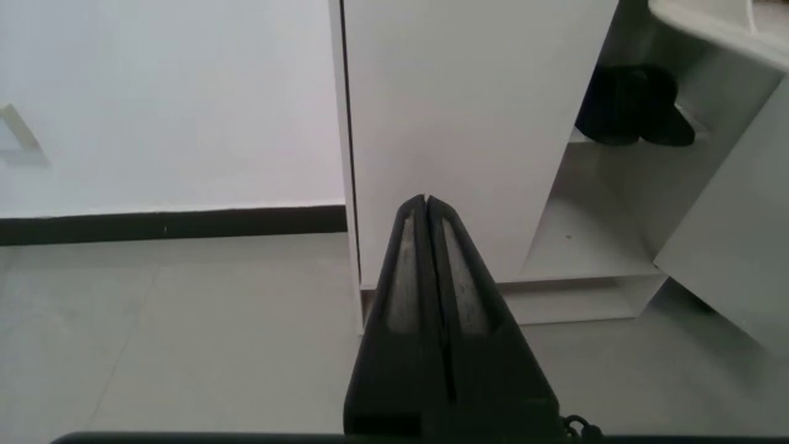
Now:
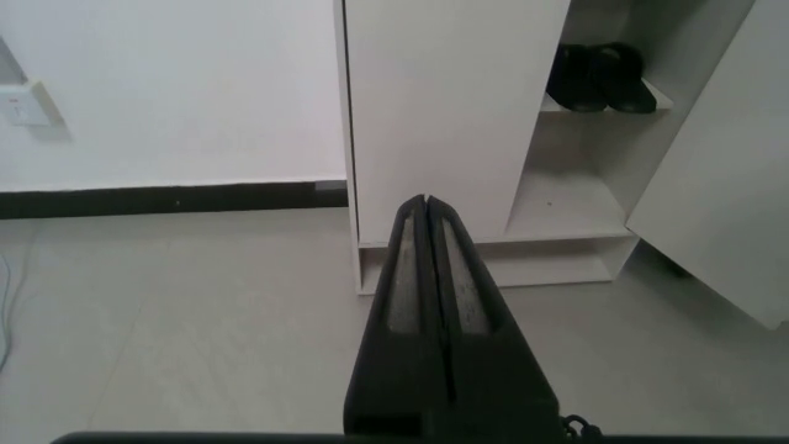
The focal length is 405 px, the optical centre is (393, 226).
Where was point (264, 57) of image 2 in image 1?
[256, 77]
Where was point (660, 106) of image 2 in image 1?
[697, 138]
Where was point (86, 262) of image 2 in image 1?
[66, 295]
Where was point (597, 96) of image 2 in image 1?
[628, 127]
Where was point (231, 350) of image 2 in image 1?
[219, 399]
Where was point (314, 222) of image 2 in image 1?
[313, 250]
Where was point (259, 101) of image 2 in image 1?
[252, 124]
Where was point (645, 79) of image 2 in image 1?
[679, 105]
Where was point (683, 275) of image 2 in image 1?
[709, 311]
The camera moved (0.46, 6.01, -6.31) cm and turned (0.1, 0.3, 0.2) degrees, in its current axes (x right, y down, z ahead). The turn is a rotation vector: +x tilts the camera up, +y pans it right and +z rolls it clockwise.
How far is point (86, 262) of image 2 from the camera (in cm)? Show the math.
Match in image 1: (66, 295)
Lens distortion: small
Corrected for the turn = (66, 295) rotated by (-0.1, -0.3, -0.2) degrees = (63, 297)
Shift in y = 297 - 262 = 35 px
Pixels from centre = 297 - 226 = 71 px
Depth = (focal length * move down - pixels from centre * move ahead) / shift = (405 * 6.01 - 71 * (-6.31)) / 35 = (2434.05 - (-448.01)) / 35 = 2882.06 / 35 = 82.3 cm
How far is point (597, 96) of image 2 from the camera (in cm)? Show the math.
Match in image 1: (628, 127)
Lens distortion: small
Corrected for the turn = (628, 127) rotated by (-0.1, -0.3, -0.2) degrees = (625, 127)
Shift in y = 127 - 96 = 31 px
Pixels from centre = 127 - 226 = -99 px
Depth = (focal length * move down - pixels from centre * move ahead) / shift = (405 * 6.01 - (-99) * (-6.31)) / 31 = (2434.05 - 624.69) / 31 = 1809.36 / 31 = 58.4 cm
